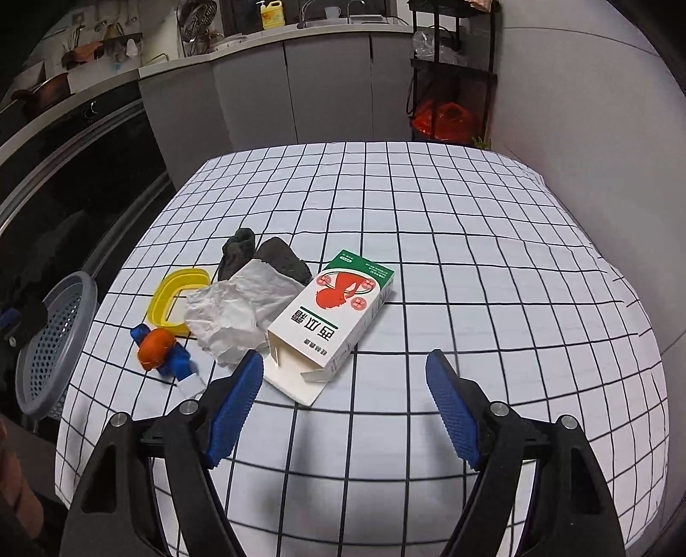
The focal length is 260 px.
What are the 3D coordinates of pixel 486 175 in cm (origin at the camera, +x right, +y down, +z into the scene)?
(24.4, -20.1, 37.2)

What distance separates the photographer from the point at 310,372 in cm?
17.2

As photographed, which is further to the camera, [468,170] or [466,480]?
[468,170]

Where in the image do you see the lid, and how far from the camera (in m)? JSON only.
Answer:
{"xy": [172, 300], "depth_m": 0.245}

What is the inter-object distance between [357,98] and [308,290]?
1109 millimetres

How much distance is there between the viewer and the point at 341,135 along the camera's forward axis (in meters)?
1.07

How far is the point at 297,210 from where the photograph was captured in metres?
0.33

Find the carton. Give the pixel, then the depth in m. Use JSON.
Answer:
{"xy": [332, 317], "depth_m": 0.185}

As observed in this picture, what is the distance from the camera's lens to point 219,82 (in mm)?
829

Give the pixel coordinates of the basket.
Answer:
[56, 343]

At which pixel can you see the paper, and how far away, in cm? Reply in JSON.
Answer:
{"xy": [236, 309], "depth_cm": 18.5}

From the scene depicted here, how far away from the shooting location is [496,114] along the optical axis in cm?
58.4

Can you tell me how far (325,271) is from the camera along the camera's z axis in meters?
0.21

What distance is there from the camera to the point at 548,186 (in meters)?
0.44

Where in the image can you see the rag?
(266,257)

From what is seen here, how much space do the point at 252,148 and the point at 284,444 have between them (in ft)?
4.42

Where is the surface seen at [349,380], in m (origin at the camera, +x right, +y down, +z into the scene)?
(0.003, 0.064, 0.184)

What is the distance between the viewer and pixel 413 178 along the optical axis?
1.194 ft

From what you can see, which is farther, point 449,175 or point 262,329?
point 449,175

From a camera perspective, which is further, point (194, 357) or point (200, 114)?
point (200, 114)

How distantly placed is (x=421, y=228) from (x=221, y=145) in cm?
117.4

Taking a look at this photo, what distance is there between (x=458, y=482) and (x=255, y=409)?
15.2 centimetres
